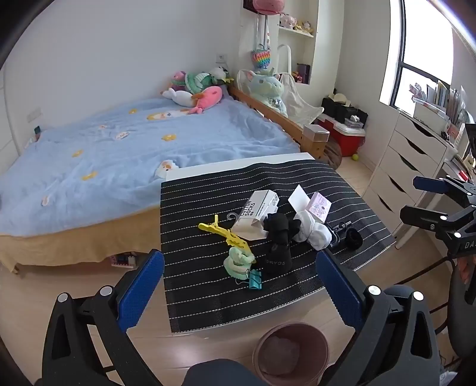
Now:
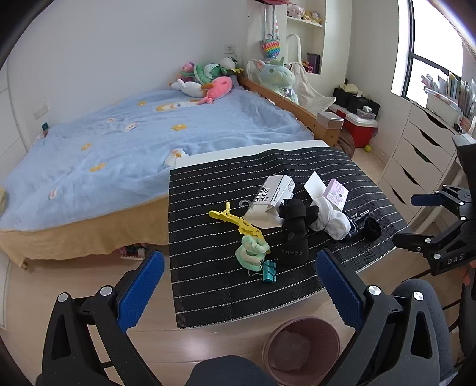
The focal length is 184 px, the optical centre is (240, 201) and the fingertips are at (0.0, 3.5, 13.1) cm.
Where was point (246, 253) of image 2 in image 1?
[233, 263]
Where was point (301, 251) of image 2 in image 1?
[284, 261]
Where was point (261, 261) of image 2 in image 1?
[247, 270]
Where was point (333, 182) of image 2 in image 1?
[316, 195]
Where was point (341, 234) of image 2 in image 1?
[322, 245]
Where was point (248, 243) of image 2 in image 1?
[235, 254]
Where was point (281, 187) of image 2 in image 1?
[265, 202]
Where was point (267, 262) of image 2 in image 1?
[253, 272]
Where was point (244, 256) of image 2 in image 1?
[232, 265]
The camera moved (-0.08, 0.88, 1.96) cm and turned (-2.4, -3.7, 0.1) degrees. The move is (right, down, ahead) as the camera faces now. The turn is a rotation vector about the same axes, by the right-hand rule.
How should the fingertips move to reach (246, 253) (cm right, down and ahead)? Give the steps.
In image 1: (233, 263)
Lens distortion: small
Without the rotation = (233, 263) rotated by (2.4, 3.7, -0.1) degrees = (245, 255)
Parallax in y = 255 - 253 = 2 px, too small to triangulate
Estimated depth ≈ 20.5 cm
Right of the camera ≈ 0.7 cm
Down from the camera ≈ 6.0 cm
From the fingertips = (right, down, depth) - fingertips = (0.7, 6.0, 20.5) - (0.0, 3.5, 13.1) = (0.7, 2.5, 7.4) cm
Would the fingertips close on that exact spot? no
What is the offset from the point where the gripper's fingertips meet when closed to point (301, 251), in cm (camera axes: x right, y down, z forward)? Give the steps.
In image 1: (284, 261)
Lens distortion: small
Without the rotation = (284, 261) rotated by (2.4, 3.7, -0.1) degrees = (296, 253)
Parallax in x = 296 - 301 = -5 px, too small to triangulate
Estimated depth ≈ 19.8 cm
Right of the camera ≈ 7.0 cm
Down from the camera ≈ 5.7 cm
From the fingertips = (right, down, depth) - fingertips = (7.0, 5.7, 19.8) - (0.0, 3.5, 13.1) = (7.0, 2.2, 6.7) cm
Would the fingertips close on that exact spot? no
